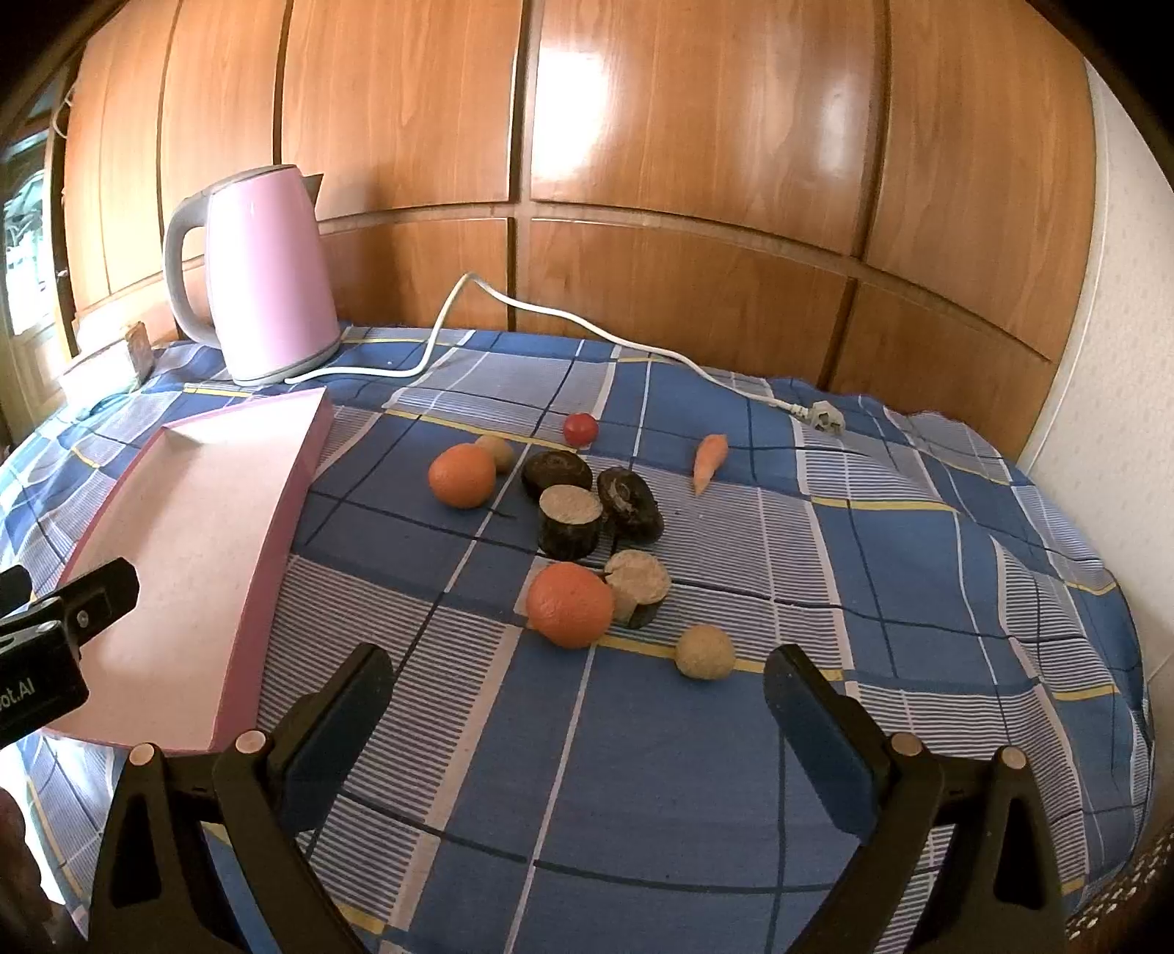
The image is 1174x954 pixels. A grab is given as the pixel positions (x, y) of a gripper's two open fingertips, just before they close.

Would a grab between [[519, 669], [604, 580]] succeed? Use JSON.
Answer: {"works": false, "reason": "blocked"}

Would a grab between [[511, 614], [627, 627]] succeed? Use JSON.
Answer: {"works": true}

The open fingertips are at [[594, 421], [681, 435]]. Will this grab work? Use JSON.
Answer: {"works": false, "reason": "misses"}

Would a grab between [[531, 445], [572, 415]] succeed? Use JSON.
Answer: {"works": false, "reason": "misses"}

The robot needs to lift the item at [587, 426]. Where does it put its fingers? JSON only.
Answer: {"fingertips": [[535, 429], [627, 443]]}

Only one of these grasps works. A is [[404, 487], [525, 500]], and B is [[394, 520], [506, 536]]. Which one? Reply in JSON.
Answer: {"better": "A", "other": "misses"}

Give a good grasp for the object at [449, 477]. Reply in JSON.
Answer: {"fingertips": [[413, 486], [517, 497]]}

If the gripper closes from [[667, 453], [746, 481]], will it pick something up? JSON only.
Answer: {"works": true}

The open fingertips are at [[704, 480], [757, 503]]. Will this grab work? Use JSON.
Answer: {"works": false, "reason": "slips"}

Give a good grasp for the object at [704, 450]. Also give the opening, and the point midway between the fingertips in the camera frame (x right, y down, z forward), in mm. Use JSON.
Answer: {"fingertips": [[679, 456], [729, 478]], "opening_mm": 41, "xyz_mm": [94, -33, 323]}

